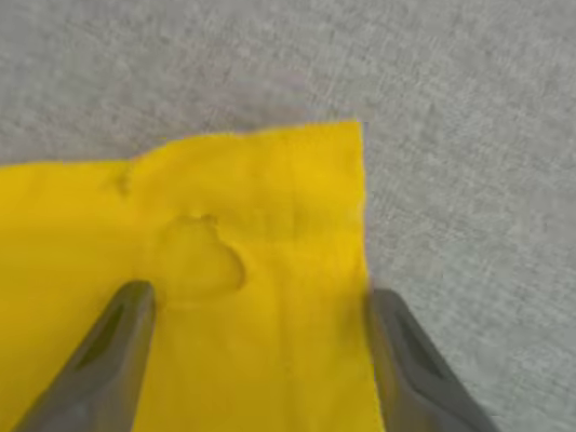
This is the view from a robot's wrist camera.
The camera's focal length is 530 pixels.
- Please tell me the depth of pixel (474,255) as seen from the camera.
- Roughly 11.7 cm
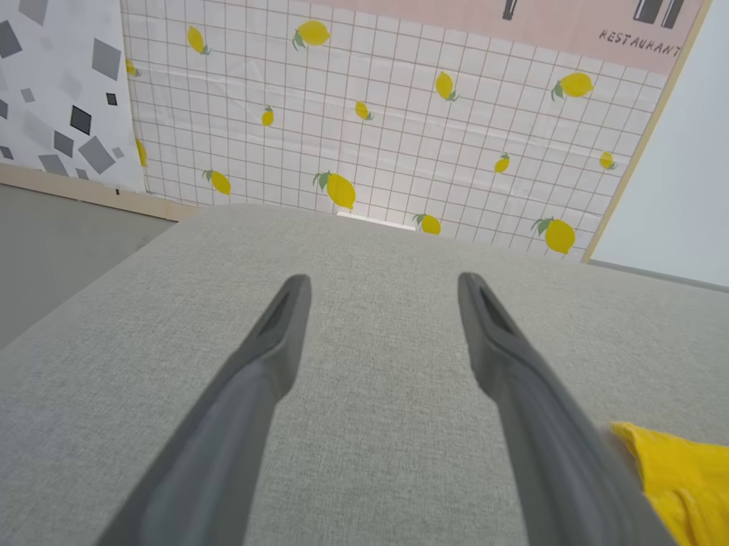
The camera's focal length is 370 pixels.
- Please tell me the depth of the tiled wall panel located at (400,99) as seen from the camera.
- Roughly 84.6 cm
